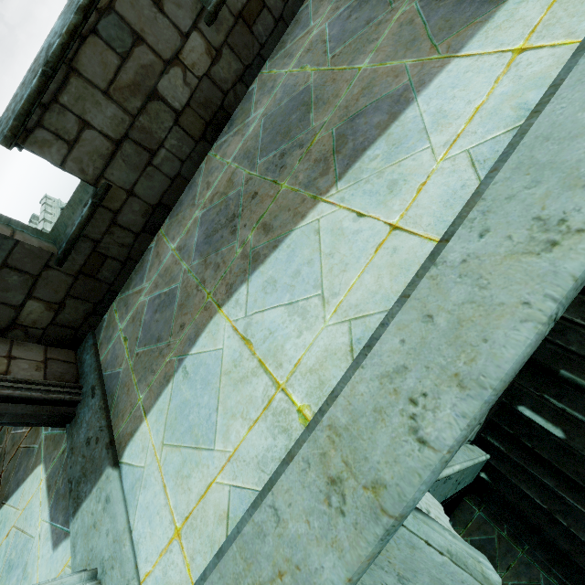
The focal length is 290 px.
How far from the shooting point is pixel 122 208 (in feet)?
11.8

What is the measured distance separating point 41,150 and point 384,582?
171 inches

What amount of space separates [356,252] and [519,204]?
32.0 inches

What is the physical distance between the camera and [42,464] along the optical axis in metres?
3.52

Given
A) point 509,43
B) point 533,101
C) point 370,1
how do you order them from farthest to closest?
point 370,1 > point 509,43 > point 533,101

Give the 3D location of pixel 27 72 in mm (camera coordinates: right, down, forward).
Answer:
(-2725, -2263, 3012)

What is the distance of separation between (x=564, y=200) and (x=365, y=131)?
1.40m

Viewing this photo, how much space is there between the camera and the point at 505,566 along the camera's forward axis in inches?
179

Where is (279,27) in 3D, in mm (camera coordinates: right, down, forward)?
(-167, -3327, 3678)

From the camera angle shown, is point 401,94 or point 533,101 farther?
point 401,94

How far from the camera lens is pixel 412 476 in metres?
1.15

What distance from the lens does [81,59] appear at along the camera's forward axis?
9.30ft

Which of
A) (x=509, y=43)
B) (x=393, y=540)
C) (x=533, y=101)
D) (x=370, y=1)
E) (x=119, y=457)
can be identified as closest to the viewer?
(x=393, y=540)

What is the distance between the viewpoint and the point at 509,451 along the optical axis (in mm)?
4332

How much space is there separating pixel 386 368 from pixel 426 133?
146 centimetres

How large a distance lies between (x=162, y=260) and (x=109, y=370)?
4.54 ft

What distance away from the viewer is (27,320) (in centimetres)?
354

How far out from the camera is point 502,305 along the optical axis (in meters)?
1.17

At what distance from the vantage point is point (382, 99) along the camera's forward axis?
216cm

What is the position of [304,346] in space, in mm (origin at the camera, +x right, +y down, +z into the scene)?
(75, 332, 1788)

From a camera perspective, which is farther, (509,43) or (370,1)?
(370,1)

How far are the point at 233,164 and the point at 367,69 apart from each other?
1603mm

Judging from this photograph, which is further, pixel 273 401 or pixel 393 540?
pixel 273 401
